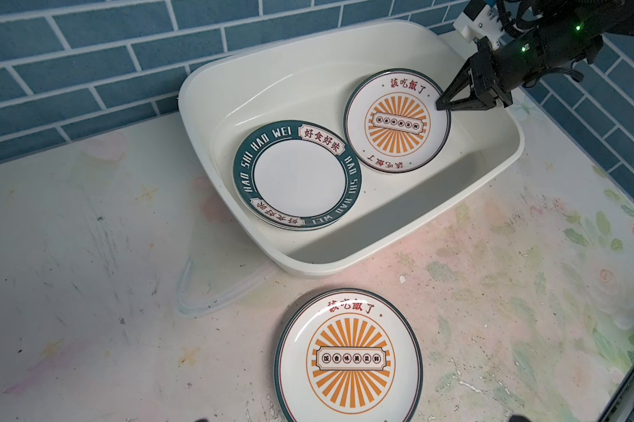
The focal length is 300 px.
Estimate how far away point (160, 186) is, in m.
0.412
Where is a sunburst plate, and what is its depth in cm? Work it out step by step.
Position in the image: (397, 121)
Edges: (377, 73), (414, 168)
Span in pixels = sqrt((414 - 377)^2 + (168 - 73)^2) = 102 px
Real span: about 16.9 cm
Depth = focal length * real span / span in pixels = 300 * 16.9 / 102 = 49.7 cm
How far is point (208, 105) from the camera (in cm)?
40.9
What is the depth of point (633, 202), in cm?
67.7
